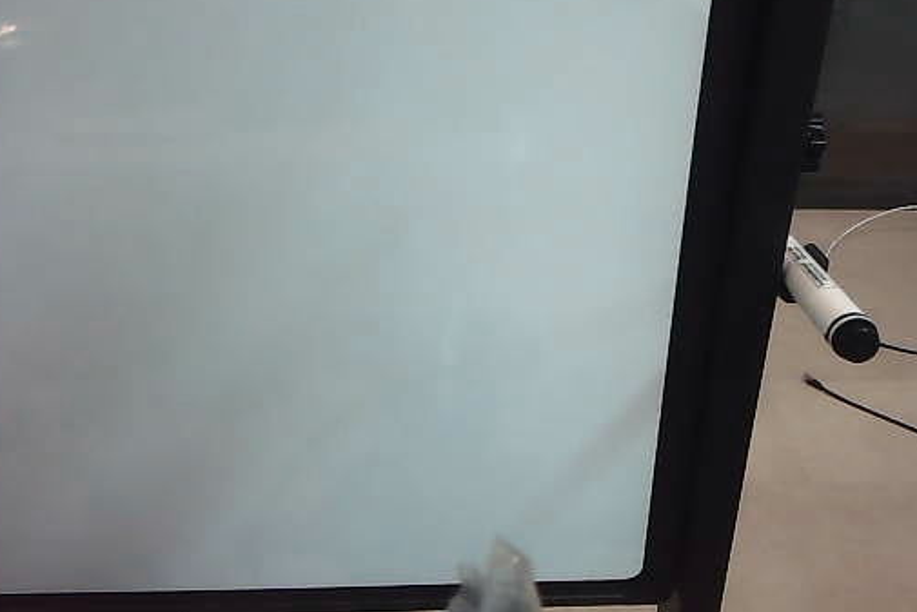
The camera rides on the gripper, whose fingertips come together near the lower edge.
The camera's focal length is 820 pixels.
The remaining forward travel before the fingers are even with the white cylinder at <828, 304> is 17 cm.
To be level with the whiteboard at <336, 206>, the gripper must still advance 20 cm.
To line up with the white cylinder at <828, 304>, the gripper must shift right.
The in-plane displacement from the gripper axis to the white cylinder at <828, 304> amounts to 9 cm right and 7 cm down.
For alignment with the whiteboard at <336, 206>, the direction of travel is left.
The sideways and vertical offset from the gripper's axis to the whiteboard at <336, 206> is 8 cm left and 5 cm down.
